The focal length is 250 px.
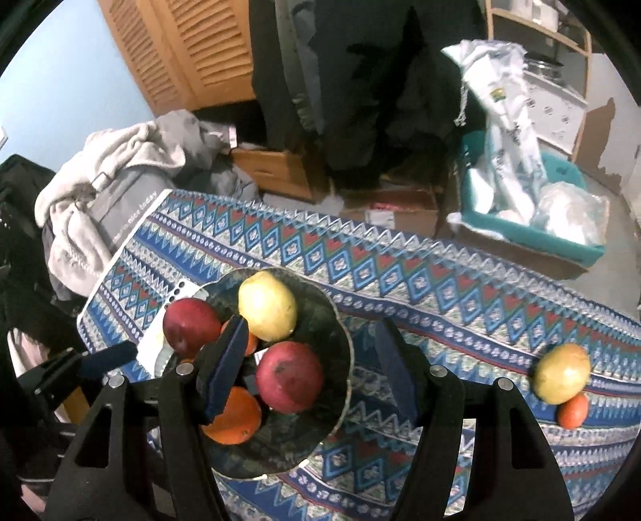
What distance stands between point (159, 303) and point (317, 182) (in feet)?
2.086

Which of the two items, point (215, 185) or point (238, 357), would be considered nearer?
point (238, 357)

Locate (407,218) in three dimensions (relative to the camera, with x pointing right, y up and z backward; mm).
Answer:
(250, 106, -597)

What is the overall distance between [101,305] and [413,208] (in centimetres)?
79.4

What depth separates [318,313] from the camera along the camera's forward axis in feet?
0.912

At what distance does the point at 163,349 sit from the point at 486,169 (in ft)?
2.087

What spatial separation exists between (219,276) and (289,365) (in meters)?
0.209

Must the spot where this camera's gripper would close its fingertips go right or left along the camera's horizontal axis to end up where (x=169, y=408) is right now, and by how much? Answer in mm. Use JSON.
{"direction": "left", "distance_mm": 42}

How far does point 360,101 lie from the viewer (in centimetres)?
37.1

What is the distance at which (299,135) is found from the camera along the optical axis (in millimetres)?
528

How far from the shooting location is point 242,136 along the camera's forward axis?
0.864 meters

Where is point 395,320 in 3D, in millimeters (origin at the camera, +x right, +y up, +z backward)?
(90, -64, -245)

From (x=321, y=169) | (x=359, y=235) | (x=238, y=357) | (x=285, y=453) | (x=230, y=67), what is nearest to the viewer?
(x=238, y=357)

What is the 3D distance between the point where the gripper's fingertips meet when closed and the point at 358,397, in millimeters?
137

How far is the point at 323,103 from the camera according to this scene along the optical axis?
40.0cm

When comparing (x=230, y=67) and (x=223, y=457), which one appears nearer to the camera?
(x=223, y=457)

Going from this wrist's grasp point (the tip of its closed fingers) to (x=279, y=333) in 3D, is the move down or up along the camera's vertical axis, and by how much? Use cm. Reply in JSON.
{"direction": "down", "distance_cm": 4.2}

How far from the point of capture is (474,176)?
0.401 m

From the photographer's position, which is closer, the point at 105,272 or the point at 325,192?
the point at 105,272

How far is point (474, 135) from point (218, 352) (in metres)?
0.579

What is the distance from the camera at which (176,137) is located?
0.602 metres

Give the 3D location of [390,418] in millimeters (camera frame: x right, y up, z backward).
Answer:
(75, -150, -190)

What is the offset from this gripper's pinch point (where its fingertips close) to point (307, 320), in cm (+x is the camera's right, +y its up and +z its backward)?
(-0.4, -3.3, -14.8)

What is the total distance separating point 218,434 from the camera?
183 millimetres

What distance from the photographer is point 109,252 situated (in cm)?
42.4

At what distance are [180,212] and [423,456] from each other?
497 millimetres

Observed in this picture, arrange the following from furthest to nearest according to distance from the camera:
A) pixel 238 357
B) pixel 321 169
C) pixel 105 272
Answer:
pixel 321 169, pixel 105 272, pixel 238 357
